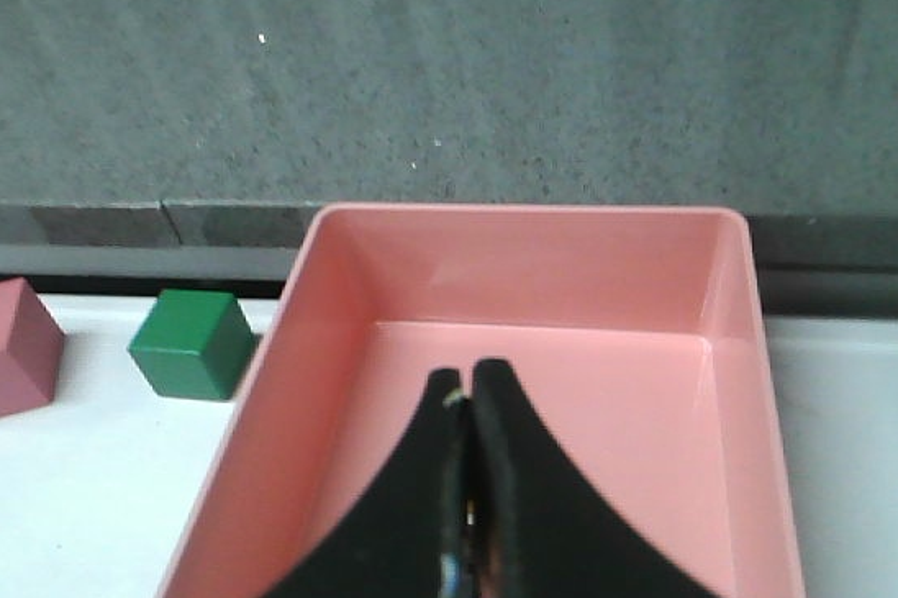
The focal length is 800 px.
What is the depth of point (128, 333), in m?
0.559
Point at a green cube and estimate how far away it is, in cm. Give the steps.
Location: (194, 346)
Edges: (188, 396), (195, 290)
Size in the image = sqrt((195 - 188)^2 + (396 - 290)^2) = 106 px
Actual size: about 6.5 cm
Depth = focal length * actual size / size in the image = 800 * 6.5 / 106 = 49.1 cm
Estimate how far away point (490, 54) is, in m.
0.600
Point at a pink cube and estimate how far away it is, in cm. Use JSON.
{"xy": [4, 343], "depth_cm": 48.3}
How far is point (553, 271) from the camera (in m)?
0.475
